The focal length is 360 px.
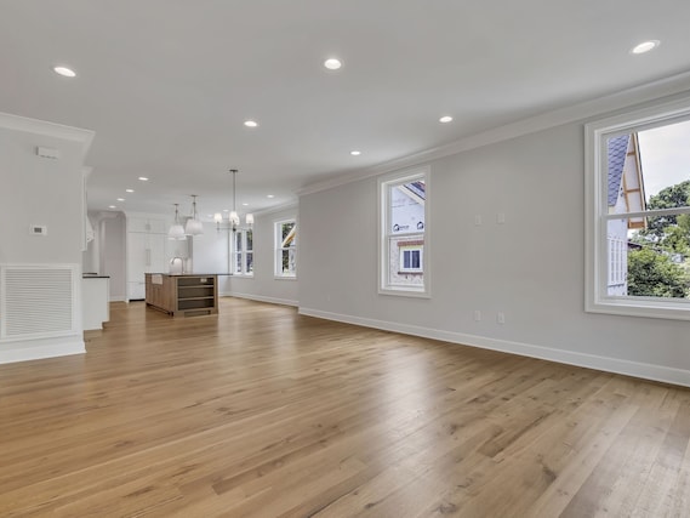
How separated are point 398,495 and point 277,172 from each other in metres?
5.52

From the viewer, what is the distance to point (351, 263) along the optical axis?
6543 mm

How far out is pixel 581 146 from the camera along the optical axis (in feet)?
11.9

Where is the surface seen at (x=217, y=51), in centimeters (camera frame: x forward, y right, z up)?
(272, -95, 155)

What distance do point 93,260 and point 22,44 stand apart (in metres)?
9.84

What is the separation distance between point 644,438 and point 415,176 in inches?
164

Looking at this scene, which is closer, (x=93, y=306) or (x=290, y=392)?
(x=290, y=392)

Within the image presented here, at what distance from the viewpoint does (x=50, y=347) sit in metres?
4.29

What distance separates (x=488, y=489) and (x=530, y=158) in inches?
141

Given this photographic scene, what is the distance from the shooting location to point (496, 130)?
428 centimetres

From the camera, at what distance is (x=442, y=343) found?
4.75m

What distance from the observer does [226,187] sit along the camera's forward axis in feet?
24.6

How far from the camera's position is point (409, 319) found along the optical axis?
17.9 feet

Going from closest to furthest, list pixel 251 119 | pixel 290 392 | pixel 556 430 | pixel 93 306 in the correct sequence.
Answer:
1. pixel 556 430
2. pixel 290 392
3. pixel 251 119
4. pixel 93 306

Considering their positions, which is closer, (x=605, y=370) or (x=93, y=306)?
(x=605, y=370)

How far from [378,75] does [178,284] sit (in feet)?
20.4

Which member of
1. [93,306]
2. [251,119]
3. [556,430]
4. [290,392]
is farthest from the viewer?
[93,306]

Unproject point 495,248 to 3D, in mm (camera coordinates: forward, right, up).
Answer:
(4377, 1873, 136)

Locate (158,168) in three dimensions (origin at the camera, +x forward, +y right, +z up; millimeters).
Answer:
(6011, -3057, 1494)

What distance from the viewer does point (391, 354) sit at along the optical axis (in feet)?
13.9

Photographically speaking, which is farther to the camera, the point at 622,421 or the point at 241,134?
the point at 241,134

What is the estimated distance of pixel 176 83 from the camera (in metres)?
3.20

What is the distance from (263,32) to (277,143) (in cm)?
233
